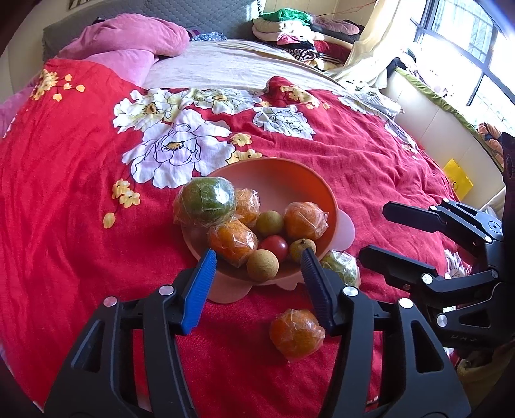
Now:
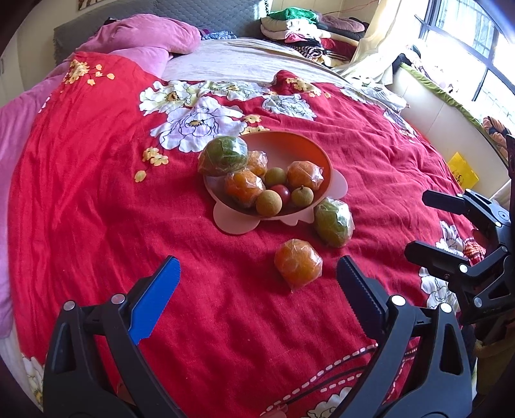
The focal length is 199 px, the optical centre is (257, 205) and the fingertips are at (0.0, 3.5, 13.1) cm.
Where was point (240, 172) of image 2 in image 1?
[226, 225]
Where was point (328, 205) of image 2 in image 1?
[334, 264]
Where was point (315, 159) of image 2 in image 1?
[317, 195]
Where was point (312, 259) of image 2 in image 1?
[314, 337]
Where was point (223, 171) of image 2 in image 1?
[204, 226]
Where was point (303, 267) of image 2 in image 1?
[304, 346]
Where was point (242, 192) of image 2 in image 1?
[229, 252]
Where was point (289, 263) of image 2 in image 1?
[288, 344]
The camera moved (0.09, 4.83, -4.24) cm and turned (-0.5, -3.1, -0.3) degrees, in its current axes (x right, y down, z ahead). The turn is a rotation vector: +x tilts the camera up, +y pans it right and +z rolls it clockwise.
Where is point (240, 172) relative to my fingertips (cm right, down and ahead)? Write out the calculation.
Same point in image 1: (226, 225)
Lens distortion: small
Corrected for the turn = (226, 225) rotated by (0.5, 3.1, 0.3) degrees = (237, 223)
Shift in y = 223 - 172 = 51 px
Pixels from centre = 223 - 205 = 18 px
Depth = (focal length · move down - pixels from centre · move ahead) / shift = (199 · 4.83 - 18 · (-4.24)) / 51 = (961.17 - (-76.32)) / 51 = 1037.49 / 51 = 20.3 cm
Right of the camera = (x - centre x) · depth / focal length = (240 - 257) · 20.3 / 199 = -1.7 cm
Down from the camera = (y - centre y) · depth / focal length = (172 - 205) · 20.3 / 199 = -3.4 cm
From the fingertips = (right, down, depth) - fingertips = (-1.7, -3.4, 20.3) - (0.0, 3.5, 13.1) = (-1.7, -6.9, 7.2) cm
Between the fingers? no
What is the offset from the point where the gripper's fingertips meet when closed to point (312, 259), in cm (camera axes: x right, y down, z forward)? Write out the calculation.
Same point in image 1: (314, 337)
Lens distortion: too large to triangulate
Depth by eye ≈ 15.5 cm
Right of the camera ≈ 4.6 cm
Down from the camera ≈ 4.5 cm
From the fingertips = (right, down, depth) - fingertips = (4.6, 4.5, 15.5) - (0.0, 3.5, 13.1) = (4.6, 1.0, 2.4) cm
Between the fingers? no
